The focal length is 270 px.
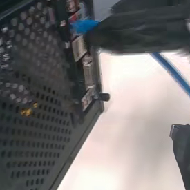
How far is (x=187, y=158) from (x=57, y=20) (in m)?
0.162

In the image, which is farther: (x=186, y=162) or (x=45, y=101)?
(x=45, y=101)

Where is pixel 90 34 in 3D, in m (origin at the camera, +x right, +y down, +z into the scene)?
(-0.004, -0.047, 0.218)

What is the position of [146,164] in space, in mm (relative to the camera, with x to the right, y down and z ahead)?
(48, 66, 263)

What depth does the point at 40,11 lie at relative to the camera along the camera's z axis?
197 millimetres

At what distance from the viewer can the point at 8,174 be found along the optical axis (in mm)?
178

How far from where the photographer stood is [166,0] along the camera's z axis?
191mm

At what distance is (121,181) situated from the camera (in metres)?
0.250

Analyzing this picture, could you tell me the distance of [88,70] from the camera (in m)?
0.289

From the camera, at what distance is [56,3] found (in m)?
0.215

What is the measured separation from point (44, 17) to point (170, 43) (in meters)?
0.093

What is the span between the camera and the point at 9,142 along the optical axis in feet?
0.583

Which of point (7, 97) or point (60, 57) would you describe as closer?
point (7, 97)

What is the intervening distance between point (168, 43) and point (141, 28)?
0.020 meters

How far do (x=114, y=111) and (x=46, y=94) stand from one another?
139 millimetres

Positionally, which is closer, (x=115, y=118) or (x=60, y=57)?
(x=60, y=57)

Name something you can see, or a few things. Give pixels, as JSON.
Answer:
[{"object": "mesh vent", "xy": [22, 101]}]

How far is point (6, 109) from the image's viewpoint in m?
0.172
